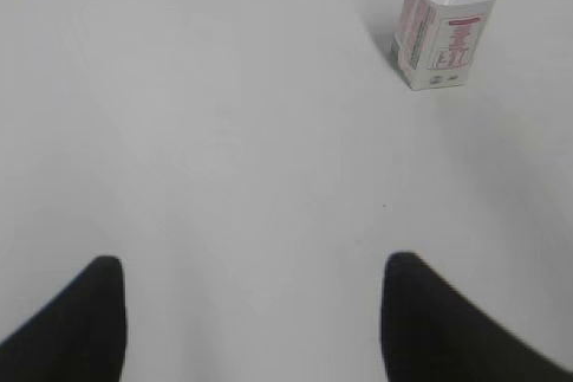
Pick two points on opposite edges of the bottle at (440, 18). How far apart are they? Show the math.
Physical span ≈ 6.2 cm
Edges: (403, 4), (481, 34)
Span in the image = √((481 - 403)² + (34 - 4)²) = 84 px
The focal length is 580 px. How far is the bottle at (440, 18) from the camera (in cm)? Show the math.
Distance from the camera = focal length · physical span / span in the image = 580 · 6.2 / 84 = 42.8 cm
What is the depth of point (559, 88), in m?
0.492
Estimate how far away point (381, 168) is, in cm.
43.8
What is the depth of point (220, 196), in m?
0.421
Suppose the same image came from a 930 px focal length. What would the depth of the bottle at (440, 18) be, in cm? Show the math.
Distance from the camera = focal length · physical span / span in the image = 930 · 6.2 / 84 = 68.6 cm
